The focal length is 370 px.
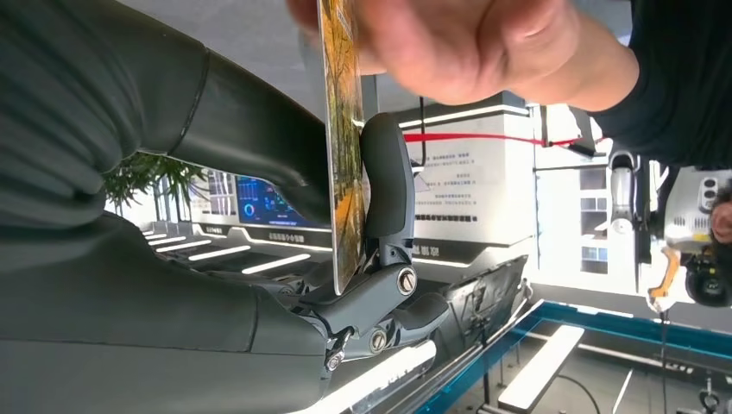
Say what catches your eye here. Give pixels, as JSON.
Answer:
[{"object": "room key", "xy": [345, 147]}]

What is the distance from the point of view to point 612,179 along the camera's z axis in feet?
5.753
